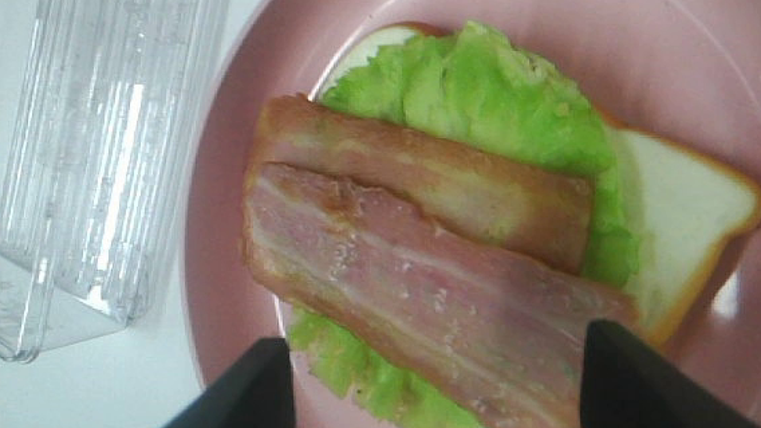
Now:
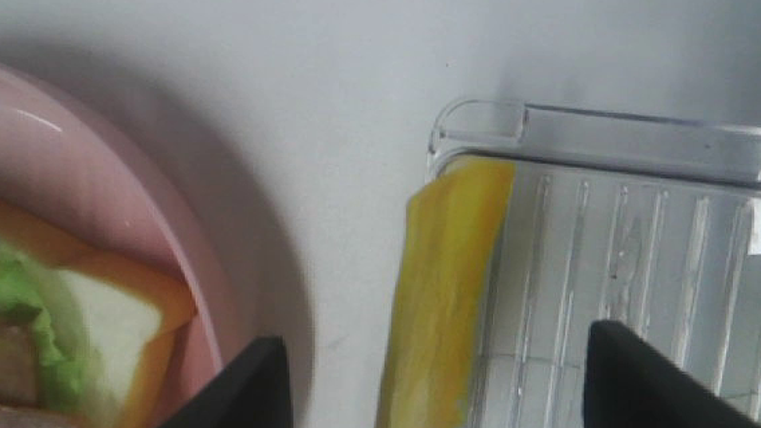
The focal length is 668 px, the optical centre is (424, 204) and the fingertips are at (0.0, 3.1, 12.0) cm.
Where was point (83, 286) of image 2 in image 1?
[653, 154]
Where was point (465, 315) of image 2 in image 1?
out of view
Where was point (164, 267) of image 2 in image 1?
[737, 159]
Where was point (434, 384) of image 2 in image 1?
out of view
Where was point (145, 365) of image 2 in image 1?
[710, 263]
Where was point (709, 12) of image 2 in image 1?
out of view
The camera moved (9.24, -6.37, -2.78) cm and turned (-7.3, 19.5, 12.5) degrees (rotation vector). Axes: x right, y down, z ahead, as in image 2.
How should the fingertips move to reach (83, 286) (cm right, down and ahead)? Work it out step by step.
Same point in image 1: (653, 154)
Lens distortion: small
Without the rotation = (653, 154) rotated by (7.3, -19.5, -12.5) degrees = (396, 49)
Parallax in x = 396 - 83 = 313 px
Pixels from centre = 396 - 424 = -28 px
Depth = (focal length × move right - pixels from centre × move ahead) / parallax = (668 × 9.24 - (-28) × (-2.78)) / 313 = (6172.32 - 77.84) / 313 = 6094.48 / 313 = 19.5 cm
Right of the camera ≈ -9.8 cm
Down from the camera ≈ 2.4 cm
Offset = (right, down, depth) - fingertips = (-9.8, 2.4, 19.5) - (0.0, 3.1, 12.0) = (-9.8, -0.7, 7.5) cm
If I closed now, would that point be between the fingertips? no
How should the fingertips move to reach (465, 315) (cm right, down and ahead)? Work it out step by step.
Same point in image 1: out of view, so can't triangulate
Estimated depth ≈ 18.6 cm
Right of the camera = (x - centre x) × depth / focal length = (465 - 424) × 18.6 / 668 = 1.1 cm
Down from the camera = (y - centre y) × depth / focal length = (315 - 204) × 18.6 / 668 = 3.1 cm
Offset = (right, down, depth) - fingertips = (1.1, 3.1, 18.6) - (0.0, 3.1, 12.0) = (1.1, 0.0, 6.6) cm
If I closed now, would that point be between the fingertips? no
